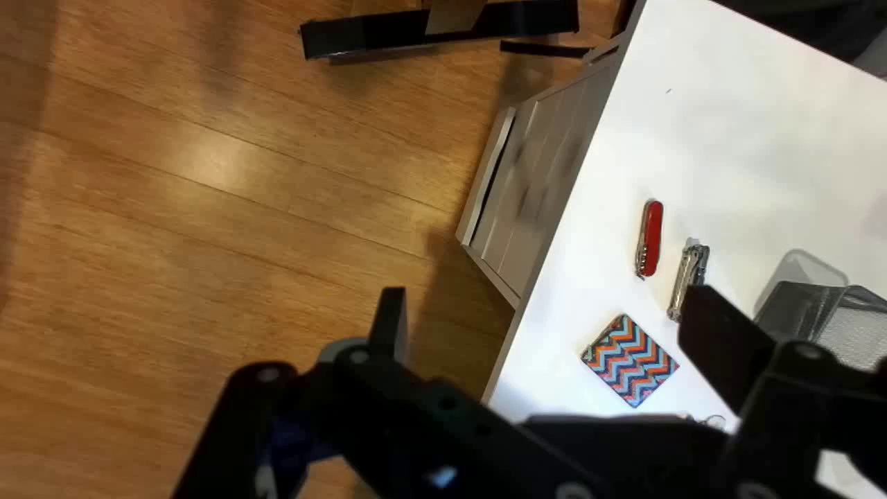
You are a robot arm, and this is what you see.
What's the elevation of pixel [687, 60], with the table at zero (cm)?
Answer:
0 centimeters
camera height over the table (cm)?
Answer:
58 centimeters
